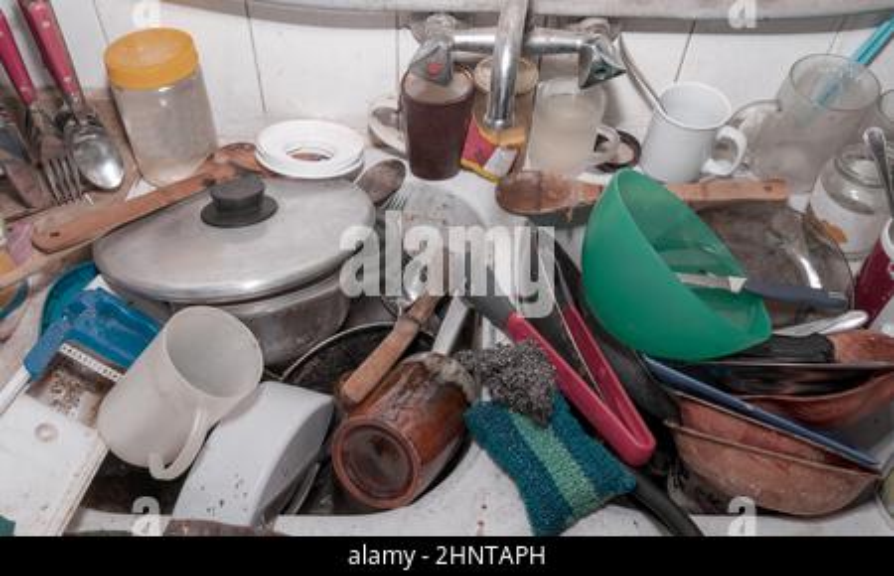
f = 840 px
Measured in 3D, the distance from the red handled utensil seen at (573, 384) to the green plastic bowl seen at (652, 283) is 10.8 cm.
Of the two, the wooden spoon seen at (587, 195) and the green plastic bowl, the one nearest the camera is the green plastic bowl.
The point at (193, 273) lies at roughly 67.4 cm from the camera.
